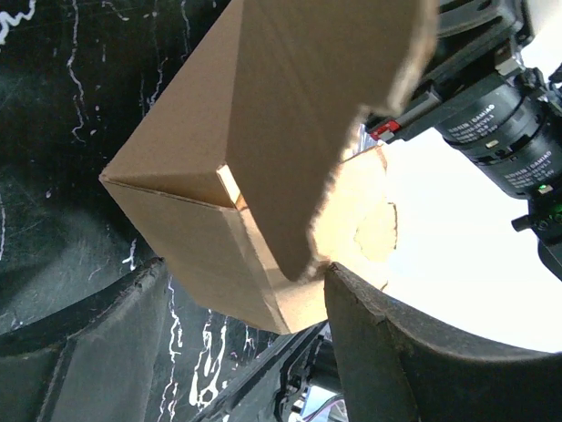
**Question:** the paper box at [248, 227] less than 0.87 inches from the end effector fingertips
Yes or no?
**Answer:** no

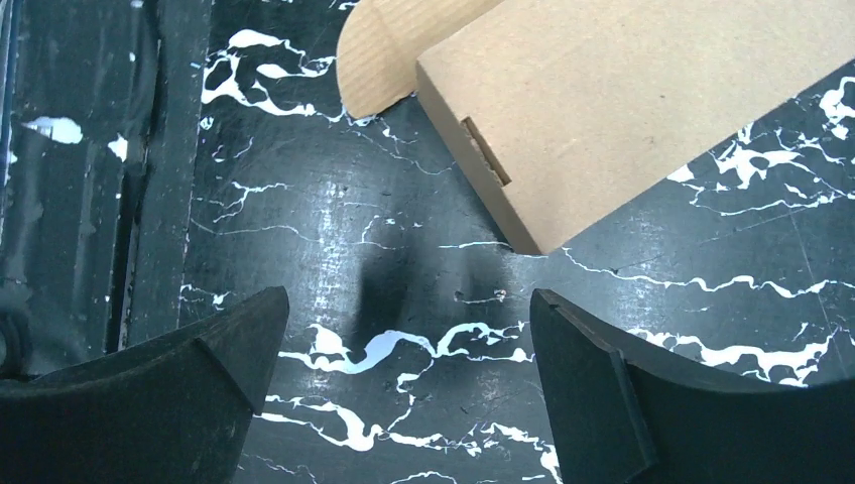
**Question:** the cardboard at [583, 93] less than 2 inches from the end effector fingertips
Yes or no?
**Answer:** no

